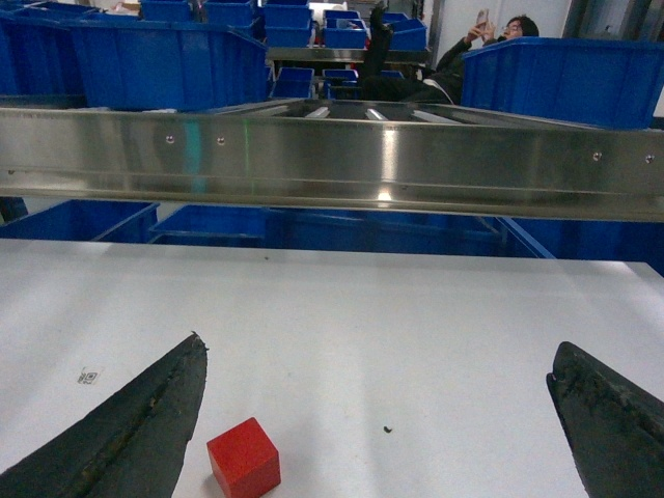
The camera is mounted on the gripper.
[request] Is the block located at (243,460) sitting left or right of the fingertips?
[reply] left
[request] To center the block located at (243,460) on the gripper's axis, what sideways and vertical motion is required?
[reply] left by 7.2 centimetres, down by 17.2 centimetres
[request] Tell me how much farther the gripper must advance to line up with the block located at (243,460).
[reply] 8.6 centimetres
